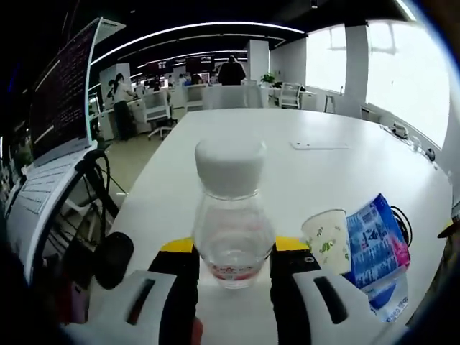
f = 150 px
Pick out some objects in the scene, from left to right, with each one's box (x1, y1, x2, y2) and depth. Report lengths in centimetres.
white office chair: [142, 89, 172, 140], 228.5 cm
white office chair: [185, 84, 208, 112], 224.7 cm
white office chair: [203, 85, 263, 109], 93.9 cm
green potted plant: [261, 73, 275, 87], 300.4 cm
white office chair: [278, 83, 301, 109], 283.1 cm
white power strip: [290, 142, 354, 150], 45.6 cm
patterned paper cup: [302, 209, 351, 274], 14.0 cm

